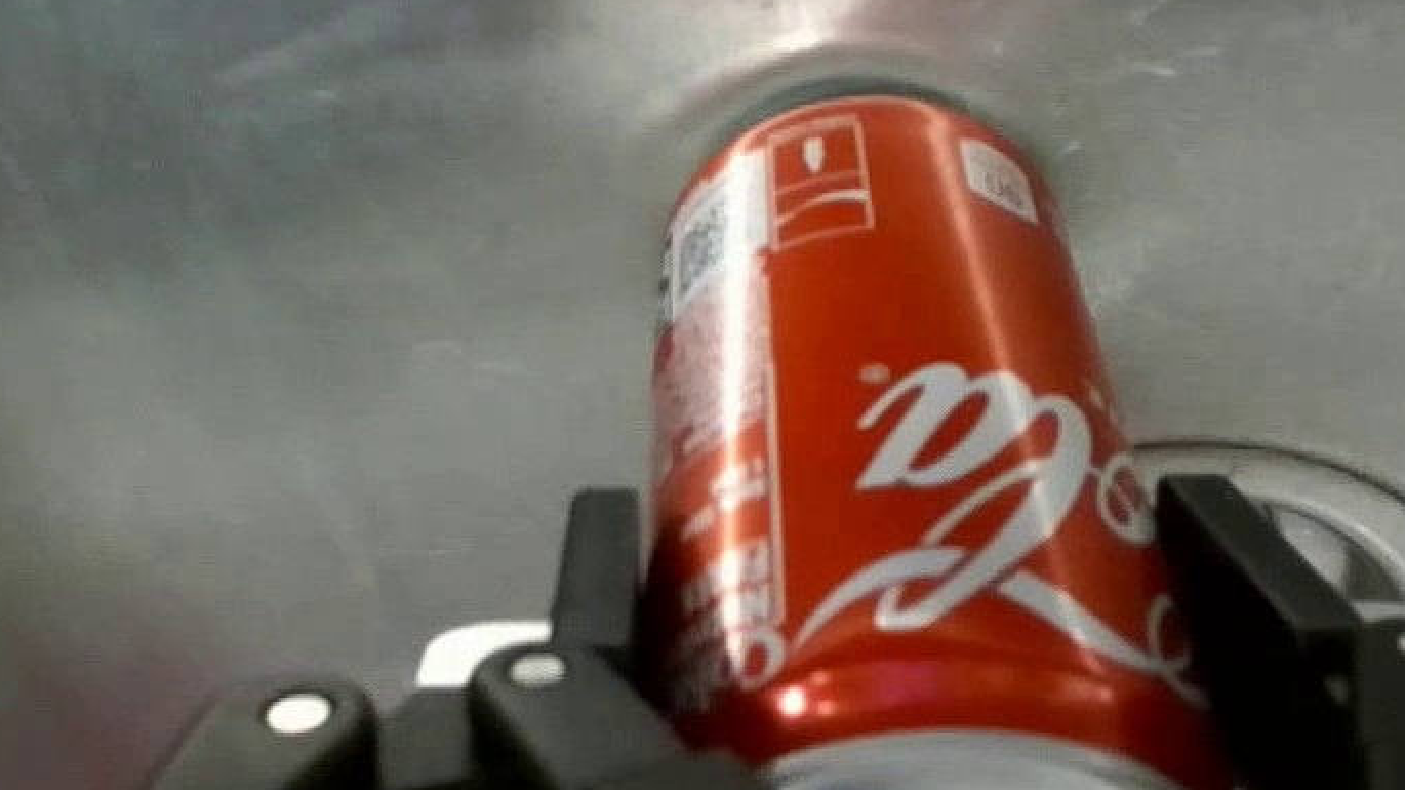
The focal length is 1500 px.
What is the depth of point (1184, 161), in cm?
19.3
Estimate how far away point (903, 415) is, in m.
0.13
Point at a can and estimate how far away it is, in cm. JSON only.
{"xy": [913, 630], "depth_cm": 11.4}
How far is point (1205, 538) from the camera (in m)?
0.15
